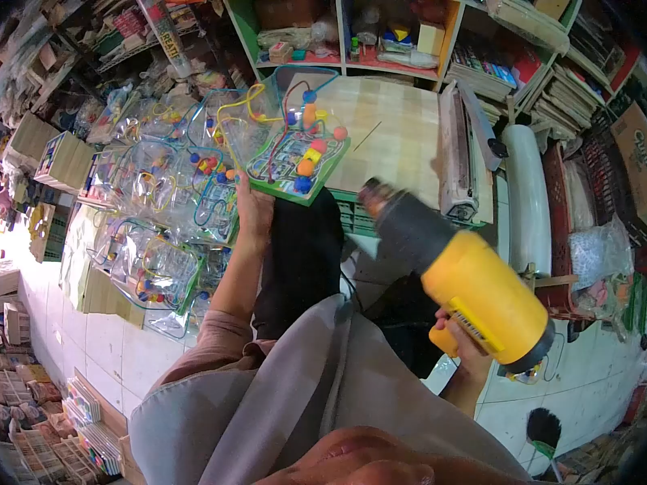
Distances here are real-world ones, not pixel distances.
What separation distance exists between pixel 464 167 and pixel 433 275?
397 millimetres

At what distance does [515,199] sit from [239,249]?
74.4cm

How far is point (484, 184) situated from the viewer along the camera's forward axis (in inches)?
20.02

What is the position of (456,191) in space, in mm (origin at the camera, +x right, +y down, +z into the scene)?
(285, -108, 471)

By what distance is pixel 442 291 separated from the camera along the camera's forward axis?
0.193 metres

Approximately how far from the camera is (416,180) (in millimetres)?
559

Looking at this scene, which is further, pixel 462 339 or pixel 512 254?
pixel 512 254

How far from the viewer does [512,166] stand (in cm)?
57.7

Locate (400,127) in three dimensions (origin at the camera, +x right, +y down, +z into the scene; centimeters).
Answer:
(20.5, -30.2, 58.5)

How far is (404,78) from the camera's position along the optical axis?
0.634m

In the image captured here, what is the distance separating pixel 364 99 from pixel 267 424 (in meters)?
0.745

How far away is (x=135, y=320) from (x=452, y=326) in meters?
1.225

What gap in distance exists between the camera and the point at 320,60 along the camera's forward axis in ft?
2.025

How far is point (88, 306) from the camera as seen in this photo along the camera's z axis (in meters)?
0.730

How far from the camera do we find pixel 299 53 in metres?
0.617

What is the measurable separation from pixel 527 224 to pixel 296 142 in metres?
0.652

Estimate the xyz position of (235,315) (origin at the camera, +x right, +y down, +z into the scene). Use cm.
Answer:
(-15.3, 12.8, 40.3)

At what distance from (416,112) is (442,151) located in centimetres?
14.9

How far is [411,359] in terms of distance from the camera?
449 mm
